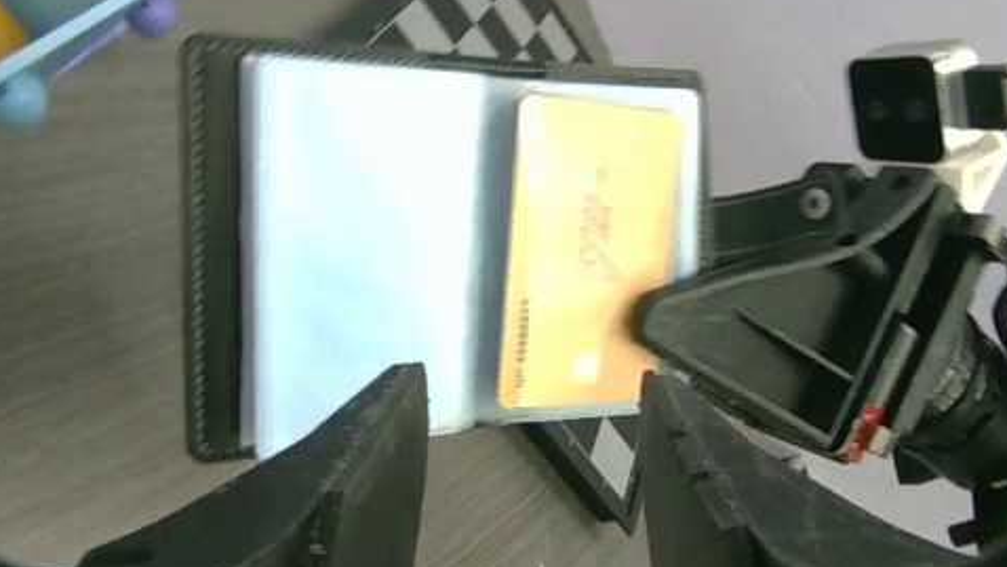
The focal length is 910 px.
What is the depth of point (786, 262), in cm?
28.7
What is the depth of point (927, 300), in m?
0.305
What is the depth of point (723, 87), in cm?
76.6
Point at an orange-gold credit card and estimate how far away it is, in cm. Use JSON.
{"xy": [599, 148], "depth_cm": 25.4}
